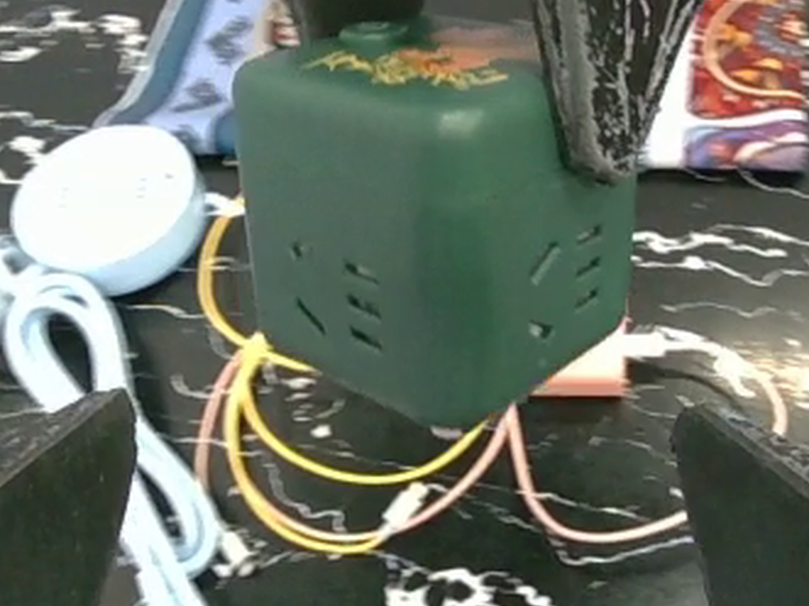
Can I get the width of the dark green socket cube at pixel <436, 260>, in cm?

6.8

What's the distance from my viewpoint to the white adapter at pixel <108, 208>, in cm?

51.1

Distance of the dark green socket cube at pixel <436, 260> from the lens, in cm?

14.6

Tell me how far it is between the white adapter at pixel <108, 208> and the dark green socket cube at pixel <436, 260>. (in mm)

404

